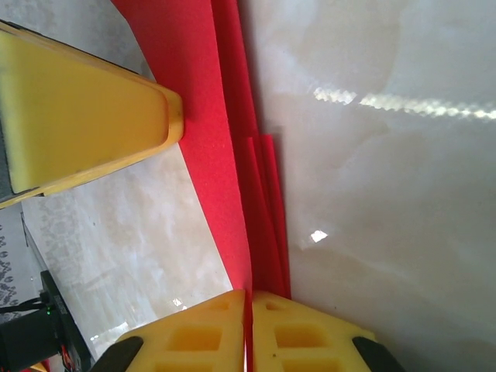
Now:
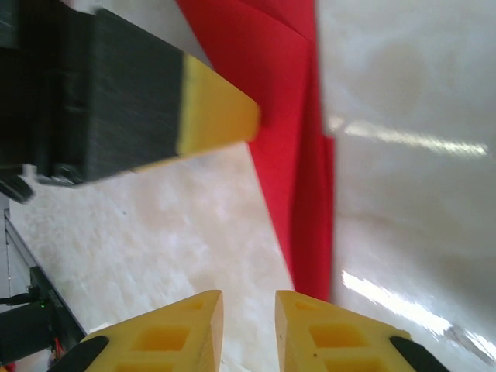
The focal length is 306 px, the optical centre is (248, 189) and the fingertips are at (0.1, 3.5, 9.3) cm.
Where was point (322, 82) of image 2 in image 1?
[254, 47]
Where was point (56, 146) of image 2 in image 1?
out of view
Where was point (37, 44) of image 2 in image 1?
out of view
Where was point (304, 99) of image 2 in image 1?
[224, 86]
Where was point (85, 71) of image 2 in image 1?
out of view
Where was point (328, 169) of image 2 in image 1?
[273, 185]
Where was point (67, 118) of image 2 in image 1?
out of view
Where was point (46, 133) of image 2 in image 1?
out of view
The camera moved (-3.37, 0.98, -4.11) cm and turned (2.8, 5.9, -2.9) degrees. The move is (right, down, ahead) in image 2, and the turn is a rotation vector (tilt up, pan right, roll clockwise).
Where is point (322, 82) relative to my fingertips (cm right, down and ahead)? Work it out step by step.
Match in image 1: (254, 47)
Lens distortion: small
Without the rotation = (254, 47) rotated by (-2.8, -5.9, 2.9) degrees = (229, 64)
Disparity in x = 229 - 322 = -93 px
Pixels from centre = 229 - 248 = -19 px
Depth = (focal length * move right - pixels from centre * move ahead) / disparity = (306 * (-3.37) - (-19) * (-4.11)) / (-93) = (-1031.22 - 78.09) / (-93) = -1109.31 / (-93) = 11.9 cm
Right of the camera = (x - centre x) * depth / focal length = (322 - 248) * 11.9 / 306 = 2.9 cm
Down from the camera = (y - centre y) * depth / focal length = (82 - 189) * 11.9 / 306 = -4.2 cm
Offset = (right, down, depth) - fingertips = (2.9, -4.2, 11.9) - (0.1, 3.5, 9.3) = (2.8, -7.7, 2.6) cm
Would the fingertips close on that exact spot? no
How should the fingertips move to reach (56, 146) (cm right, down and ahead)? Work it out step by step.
Match in image 1: out of view, so can't triangulate
Depth by eye: about 10.2 cm
Right of the camera = (x - centre x) * depth / focal length = (56 - 248) * 10.2 / 306 = -6.4 cm
Down from the camera = (y - centre y) * depth / focal length = (146 - 189) * 10.2 / 306 = -1.4 cm
Offset = (right, down, depth) - fingertips = (-6.4, -1.4, 10.2) - (0.1, 3.5, 9.3) = (-6.5, -4.9, 0.9) cm
Would the fingertips close on that exact spot? no
